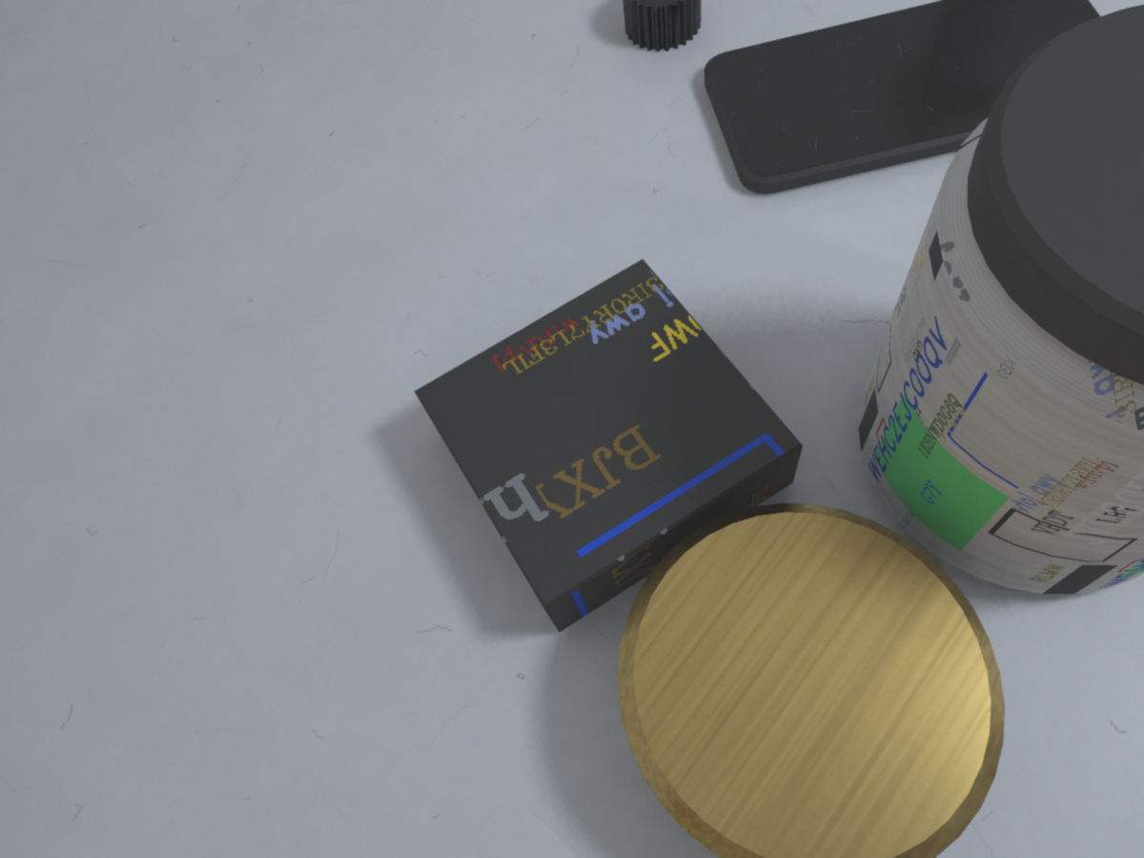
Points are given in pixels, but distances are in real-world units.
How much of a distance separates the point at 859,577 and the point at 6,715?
243 mm

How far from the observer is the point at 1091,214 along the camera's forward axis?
0.443 feet

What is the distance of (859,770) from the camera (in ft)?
0.57

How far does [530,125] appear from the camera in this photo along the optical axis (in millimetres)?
320

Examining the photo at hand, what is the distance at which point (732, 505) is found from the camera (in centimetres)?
22.5

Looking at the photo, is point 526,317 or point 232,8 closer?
point 526,317

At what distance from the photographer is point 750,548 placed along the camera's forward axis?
0.650ft

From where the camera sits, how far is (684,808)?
0.18 m

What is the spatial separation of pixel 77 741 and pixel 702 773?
7.06 inches

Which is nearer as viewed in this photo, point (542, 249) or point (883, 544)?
point (883, 544)

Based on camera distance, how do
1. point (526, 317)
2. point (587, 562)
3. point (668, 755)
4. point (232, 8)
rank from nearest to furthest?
point (668, 755) < point (587, 562) < point (526, 317) < point (232, 8)

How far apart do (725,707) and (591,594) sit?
4.9 cm

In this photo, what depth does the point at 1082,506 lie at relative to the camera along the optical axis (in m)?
0.17

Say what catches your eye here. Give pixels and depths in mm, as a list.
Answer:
- phone [874, 88]: 294 mm

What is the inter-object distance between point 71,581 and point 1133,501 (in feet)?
0.94

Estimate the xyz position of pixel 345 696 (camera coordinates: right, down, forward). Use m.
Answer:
(-0.063, 0.075, 0.230)

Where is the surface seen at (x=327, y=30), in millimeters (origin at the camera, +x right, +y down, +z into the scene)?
(-108, -176, 363)

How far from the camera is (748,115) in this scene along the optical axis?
0.30 meters
